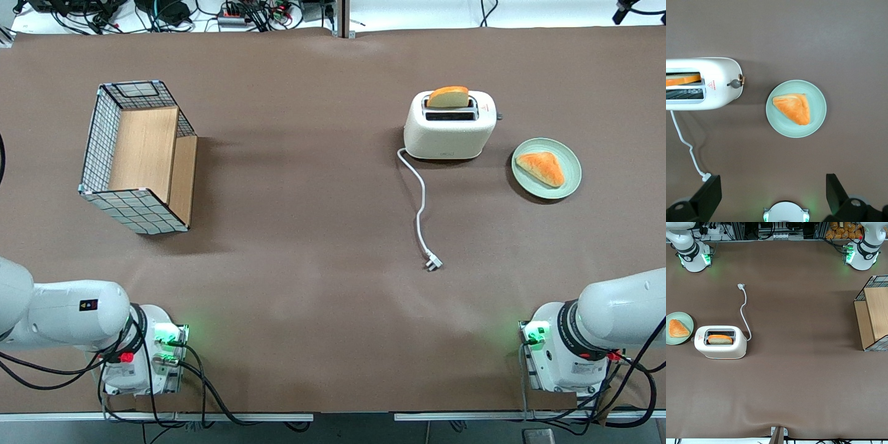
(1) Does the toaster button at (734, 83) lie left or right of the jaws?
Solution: left
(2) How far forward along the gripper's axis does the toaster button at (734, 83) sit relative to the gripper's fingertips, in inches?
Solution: 12.4 in
